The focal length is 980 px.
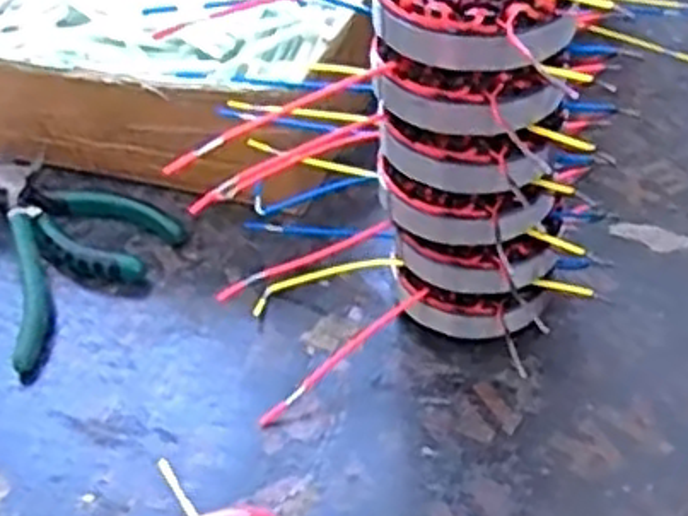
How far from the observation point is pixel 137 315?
54.4 centimetres

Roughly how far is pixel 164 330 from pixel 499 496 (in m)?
0.197

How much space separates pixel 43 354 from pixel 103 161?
5.20 inches

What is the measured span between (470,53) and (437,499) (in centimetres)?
20.1

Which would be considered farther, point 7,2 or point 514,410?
point 7,2

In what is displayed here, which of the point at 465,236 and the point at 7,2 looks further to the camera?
the point at 7,2

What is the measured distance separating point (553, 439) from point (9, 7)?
417mm

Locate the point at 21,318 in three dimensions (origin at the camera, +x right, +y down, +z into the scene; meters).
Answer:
(-0.163, 0.030, 0.536)

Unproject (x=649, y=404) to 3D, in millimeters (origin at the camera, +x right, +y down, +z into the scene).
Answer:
(150, 72, 474)

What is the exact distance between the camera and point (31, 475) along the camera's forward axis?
0.477m

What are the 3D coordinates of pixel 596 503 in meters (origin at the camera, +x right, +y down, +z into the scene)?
(0.114, 0.111, 0.441)

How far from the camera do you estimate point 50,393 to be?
1.681 ft

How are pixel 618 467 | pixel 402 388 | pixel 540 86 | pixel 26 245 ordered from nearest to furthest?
pixel 540 86 → pixel 618 467 → pixel 402 388 → pixel 26 245

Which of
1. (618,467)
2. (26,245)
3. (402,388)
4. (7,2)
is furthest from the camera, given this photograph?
(7,2)

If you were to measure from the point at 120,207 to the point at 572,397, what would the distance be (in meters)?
0.281

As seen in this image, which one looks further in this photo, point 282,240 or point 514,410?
point 282,240

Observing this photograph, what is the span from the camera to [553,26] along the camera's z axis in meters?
0.386

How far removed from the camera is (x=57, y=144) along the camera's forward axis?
1.984 feet

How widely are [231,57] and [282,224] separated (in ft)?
0.330

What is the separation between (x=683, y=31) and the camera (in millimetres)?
712

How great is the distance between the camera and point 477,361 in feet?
1.650

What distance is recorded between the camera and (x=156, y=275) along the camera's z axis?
56.1 cm

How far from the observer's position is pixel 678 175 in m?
0.598
